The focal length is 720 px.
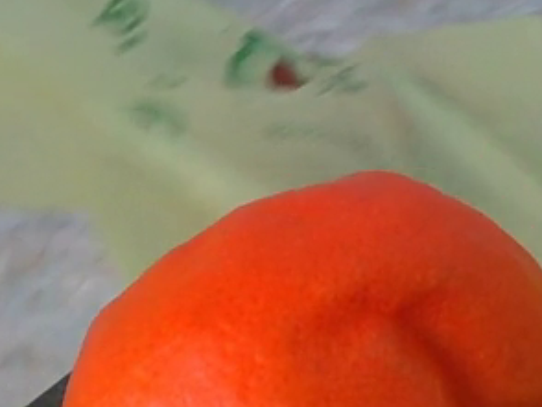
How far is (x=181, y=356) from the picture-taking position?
0.240ft

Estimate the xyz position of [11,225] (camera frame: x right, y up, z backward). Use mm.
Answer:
(-188, -15, -546)

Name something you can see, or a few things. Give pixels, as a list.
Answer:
- plastic bag (288, 122)

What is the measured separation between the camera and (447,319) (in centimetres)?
7.7

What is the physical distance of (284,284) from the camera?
0.252 feet

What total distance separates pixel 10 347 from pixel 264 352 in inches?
17.34

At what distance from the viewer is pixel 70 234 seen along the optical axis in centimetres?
51.7

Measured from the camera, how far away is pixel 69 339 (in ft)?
1.510

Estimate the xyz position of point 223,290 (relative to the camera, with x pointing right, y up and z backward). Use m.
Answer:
(-0.005, -0.009, -0.077)

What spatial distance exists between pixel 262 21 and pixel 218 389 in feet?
1.790

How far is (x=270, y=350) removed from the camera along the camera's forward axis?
7.2cm

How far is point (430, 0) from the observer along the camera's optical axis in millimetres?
529

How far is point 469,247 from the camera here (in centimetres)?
8.3
